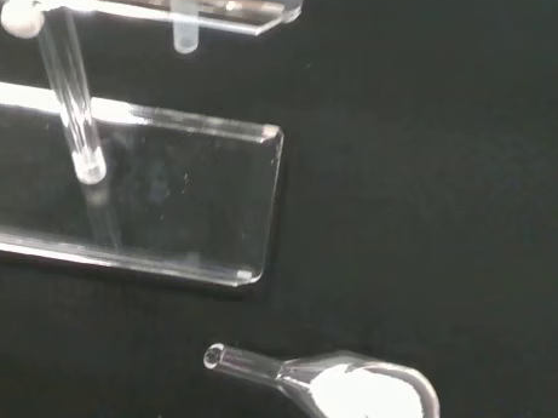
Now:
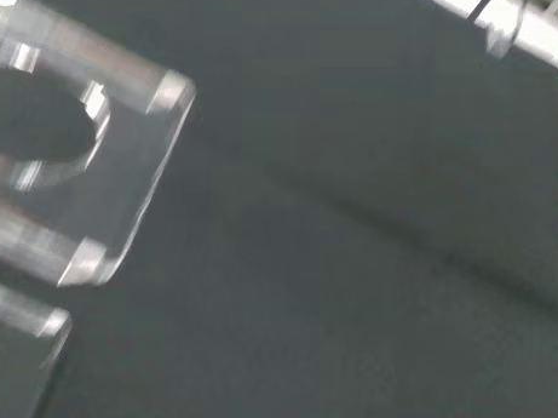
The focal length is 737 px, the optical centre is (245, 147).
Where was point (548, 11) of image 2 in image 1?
out of view
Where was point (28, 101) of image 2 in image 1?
out of view
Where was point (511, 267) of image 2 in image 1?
out of view
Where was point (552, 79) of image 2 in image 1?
out of view
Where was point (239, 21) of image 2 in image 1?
out of view
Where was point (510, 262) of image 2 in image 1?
out of view
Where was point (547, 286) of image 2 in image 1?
out of view
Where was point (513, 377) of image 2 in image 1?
out of view
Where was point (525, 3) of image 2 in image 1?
out of view
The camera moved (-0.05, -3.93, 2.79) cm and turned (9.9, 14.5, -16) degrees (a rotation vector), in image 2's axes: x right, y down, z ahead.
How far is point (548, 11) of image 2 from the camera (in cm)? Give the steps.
In image 1: out of view, so can't triangulate
Estimated depth ≈ 239.5 cm
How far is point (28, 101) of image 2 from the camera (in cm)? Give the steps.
In image 1: out of view, so can't triangulate
Estimated depth ≈ 46.9 cm
